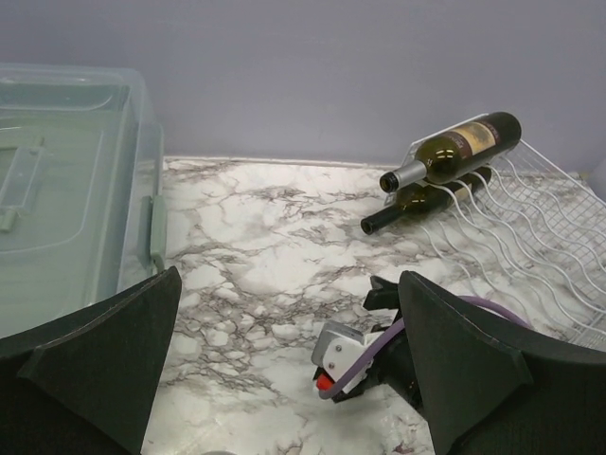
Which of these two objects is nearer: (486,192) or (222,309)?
(222,309)

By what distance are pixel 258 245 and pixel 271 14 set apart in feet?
1.113

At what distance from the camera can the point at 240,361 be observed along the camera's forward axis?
0.489 m

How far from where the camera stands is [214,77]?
1.925 ft

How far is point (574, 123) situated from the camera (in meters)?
0.745

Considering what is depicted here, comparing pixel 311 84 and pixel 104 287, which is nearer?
pixel 104 287

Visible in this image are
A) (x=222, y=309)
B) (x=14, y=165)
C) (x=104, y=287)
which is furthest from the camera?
(x=222, y=309)

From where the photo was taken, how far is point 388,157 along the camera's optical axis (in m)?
0.765

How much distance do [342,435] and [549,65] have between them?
0.679m

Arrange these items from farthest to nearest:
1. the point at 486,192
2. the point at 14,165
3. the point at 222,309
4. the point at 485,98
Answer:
1. the point at 486,192
2. the point at 485,98
3. the point at 222,309
4. the point at 14,165

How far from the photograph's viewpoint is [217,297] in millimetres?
538

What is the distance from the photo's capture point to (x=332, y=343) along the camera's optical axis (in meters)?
0.346

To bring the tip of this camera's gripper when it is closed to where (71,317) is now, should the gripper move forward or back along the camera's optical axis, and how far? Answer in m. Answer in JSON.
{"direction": "back", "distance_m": 0.053}

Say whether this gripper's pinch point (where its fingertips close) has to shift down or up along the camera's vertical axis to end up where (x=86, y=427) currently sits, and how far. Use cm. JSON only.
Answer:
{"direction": "down", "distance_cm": 2.7}

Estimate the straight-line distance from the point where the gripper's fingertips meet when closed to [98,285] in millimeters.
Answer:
235

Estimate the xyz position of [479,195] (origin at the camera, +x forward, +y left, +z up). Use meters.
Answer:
(0.758, -0.356, 0.075)

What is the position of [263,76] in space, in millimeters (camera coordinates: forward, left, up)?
(594, 68, 250)

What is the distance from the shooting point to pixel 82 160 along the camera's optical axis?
38.0 centimetres

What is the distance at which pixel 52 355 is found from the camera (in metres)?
0.075

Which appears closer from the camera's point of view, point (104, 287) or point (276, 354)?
point (104, 287)

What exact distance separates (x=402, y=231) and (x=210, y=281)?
345 millimetres

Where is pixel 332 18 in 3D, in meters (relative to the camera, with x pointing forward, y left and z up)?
(0.534, -0.039, 0.310)

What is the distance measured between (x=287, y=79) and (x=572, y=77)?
51.1cm

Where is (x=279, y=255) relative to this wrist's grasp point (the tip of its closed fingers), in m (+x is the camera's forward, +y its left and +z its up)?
(0.448, 0.035, -0.019)

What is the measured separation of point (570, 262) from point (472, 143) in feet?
1.096

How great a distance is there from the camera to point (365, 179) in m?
0.734

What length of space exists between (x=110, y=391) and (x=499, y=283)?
65.8cm
